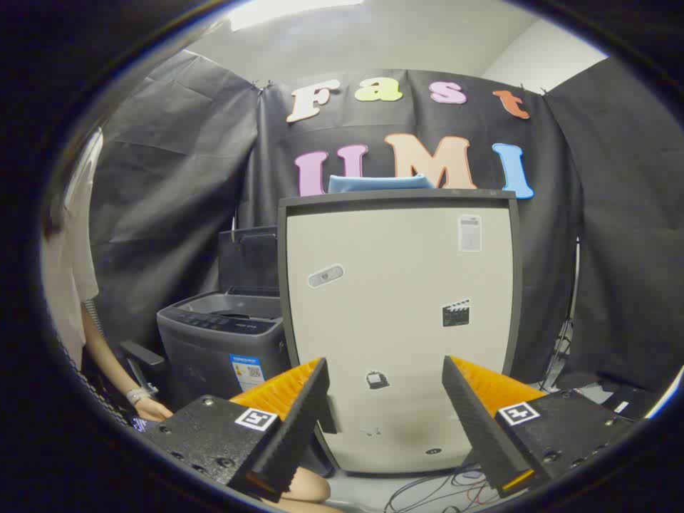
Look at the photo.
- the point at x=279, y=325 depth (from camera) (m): 0.411
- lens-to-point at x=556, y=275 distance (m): 0.650
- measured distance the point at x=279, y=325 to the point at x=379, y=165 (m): 0.708
